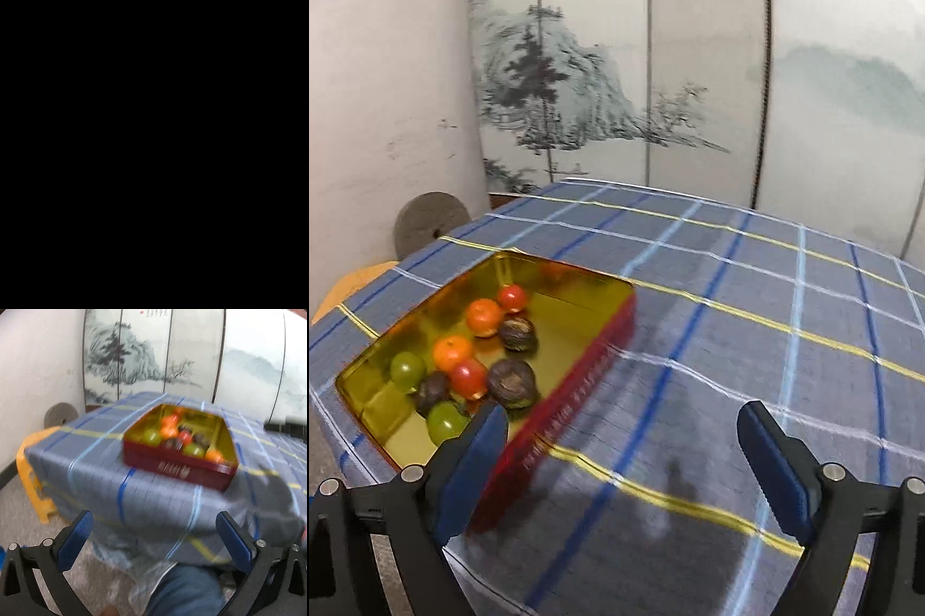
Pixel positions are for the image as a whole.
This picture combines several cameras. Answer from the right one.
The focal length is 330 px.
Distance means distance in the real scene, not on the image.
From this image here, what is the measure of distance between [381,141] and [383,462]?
64.34 inches

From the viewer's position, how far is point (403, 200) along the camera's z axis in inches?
54.05

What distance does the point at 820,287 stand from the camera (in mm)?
380

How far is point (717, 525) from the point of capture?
16.8 cm

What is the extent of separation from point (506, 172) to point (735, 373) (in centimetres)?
171.4

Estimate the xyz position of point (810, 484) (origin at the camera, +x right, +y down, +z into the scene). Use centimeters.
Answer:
(4.6, 4.2, 6.0)

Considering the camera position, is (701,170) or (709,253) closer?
(709,253)

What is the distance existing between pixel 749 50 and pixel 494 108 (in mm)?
1277

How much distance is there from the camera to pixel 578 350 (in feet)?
0.98

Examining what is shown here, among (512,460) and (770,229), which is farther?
(770,229)

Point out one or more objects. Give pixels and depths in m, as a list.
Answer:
- painted folding screen [677, 86]: 0.920 m

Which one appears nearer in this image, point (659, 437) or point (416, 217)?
point (659, 437)

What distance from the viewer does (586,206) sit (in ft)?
1.98

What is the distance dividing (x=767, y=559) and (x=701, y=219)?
51.6cm

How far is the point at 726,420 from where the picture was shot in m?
0.23

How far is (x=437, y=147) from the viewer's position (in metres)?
1.43

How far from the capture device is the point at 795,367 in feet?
0.90

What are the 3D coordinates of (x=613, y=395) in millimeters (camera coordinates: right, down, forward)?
(-2, 70, 258)
